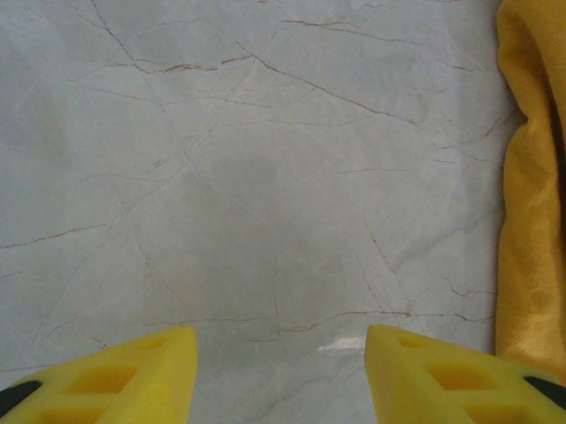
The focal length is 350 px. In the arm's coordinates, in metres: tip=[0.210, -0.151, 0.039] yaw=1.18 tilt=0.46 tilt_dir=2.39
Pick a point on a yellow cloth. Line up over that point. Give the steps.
Yellow cloth: pixel (531, 26)
Where the gripper would land: (268, 316)
Gap right in the picture ≈ 0.084 m
Gap up in the picture ≈ 0.093 m
Picture right, in the arm's axes = (cos(yaw), sin(yaw)) = (cos(1.18), sin(1.18)) = (0.381, 0.925)
Picture up, in the arm's axes = (-sin(yaw), cos(yaw)) = (-0.925, 0.381)
Move = gap right × picture right + gap up × picture up = 0.084 × (0.381, 0.925) + 0.093 × (-0.925, 0.381) = (-0.054, 0.113) m
New position = tip + move = (0.210, -0.151) + (-0.054, 0.113) = (0.156, -0.038) m
Length of the move = √((-0.054)² + 0.113²) = 0.125 m
Lined up already (within 0.02 m)? 0.125 ≥ 0.02, so no
